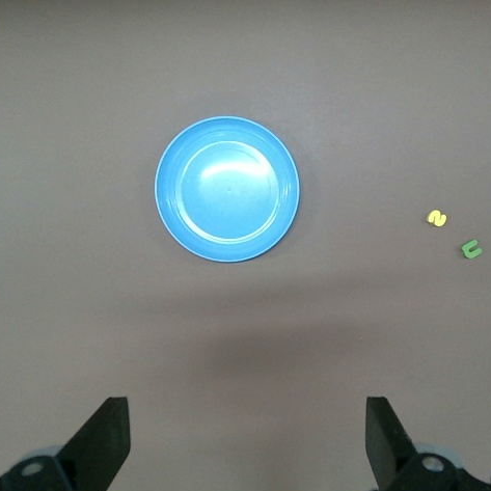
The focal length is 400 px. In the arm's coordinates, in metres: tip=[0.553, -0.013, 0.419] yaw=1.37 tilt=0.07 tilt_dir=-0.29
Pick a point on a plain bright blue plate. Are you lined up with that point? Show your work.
Plain bright blue plate: at (227, 188)
Where the gripper would land: (268, 250)
Error right in the picture ≈ -0.055 m
Error up in the picture ≈ 0.091 m
Picture right, in the arm's axes = (cos(yaw), sin(yaw)) = (cos(1.37), sin(1.37)) = (0.199, 0.980)
Picture up, in the arm's axes = (-sin(yaw), cos(yaw)) = (-0.980, 0.199)
Move = error right × picture right + error up × picture up = -0.055 × (0.199, 0.980) + 0.091 × (-0.980, 0.199) = (-0.100, -0.036) m
Goal = tip + move = (0.553, -0.013) + (-0.100, -0.036) = (0.453, -0.049) m
Length of the move = √((-0.100)² + (-0.036)²) = 0.106 m
Lined up (within 0.02 m)? 0.106 ≥ 0.02, so no
